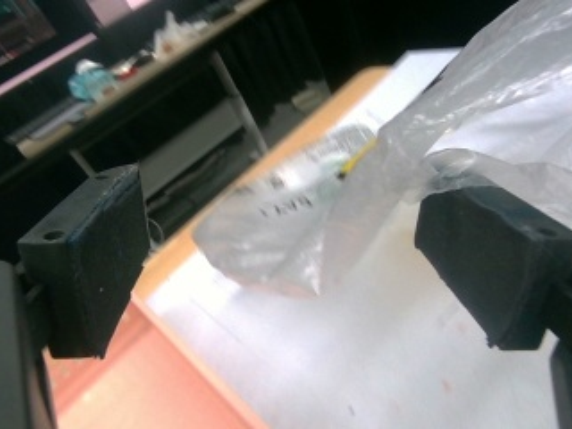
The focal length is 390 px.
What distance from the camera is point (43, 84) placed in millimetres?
1365

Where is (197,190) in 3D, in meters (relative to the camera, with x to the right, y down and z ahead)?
(-0.485, -0.131, 2.093)

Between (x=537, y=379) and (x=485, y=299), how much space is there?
0.650ft

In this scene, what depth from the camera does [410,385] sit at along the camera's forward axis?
10.21 inches

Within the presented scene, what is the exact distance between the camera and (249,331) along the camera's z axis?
1.132 feet

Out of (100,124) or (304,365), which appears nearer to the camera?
(304,365)

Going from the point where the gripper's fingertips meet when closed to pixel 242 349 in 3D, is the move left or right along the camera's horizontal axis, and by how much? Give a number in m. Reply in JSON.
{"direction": "left", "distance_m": 0.037}

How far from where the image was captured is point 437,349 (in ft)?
0.886

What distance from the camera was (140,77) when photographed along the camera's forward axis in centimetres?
115.9

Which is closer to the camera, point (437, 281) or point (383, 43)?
point (437, 281)

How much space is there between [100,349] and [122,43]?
1.682 metres

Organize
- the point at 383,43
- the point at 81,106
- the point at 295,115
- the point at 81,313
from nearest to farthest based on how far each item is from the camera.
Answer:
the point at 81,313 < the point at 81,106 < the point at 383,43 < the point at 295,115

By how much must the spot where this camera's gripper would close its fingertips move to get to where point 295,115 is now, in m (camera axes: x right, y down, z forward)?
(0.055, -0.571, 2.154)

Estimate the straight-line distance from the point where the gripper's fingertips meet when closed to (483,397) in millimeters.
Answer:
211

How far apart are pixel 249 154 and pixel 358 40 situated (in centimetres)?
88.1

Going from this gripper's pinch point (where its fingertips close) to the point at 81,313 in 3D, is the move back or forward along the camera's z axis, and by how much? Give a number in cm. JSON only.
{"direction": "back", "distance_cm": 3.5}

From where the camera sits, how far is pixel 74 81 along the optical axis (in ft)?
4.058

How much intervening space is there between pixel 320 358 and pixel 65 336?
0.821 ft

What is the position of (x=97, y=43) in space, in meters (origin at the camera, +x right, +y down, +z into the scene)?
(-0.718, -0.650, 1.430)

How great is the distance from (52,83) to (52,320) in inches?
63.88

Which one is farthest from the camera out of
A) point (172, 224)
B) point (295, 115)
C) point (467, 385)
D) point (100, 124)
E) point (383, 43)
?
point (295, 115)

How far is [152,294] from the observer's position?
441 millimetres

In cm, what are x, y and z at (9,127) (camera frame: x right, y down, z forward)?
(-101.2, -31.8, 135.5)

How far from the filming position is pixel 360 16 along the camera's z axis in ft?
4.763

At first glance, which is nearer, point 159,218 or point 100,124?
point 100,124

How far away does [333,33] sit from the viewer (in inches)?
60.32

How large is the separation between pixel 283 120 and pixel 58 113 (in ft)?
4.210
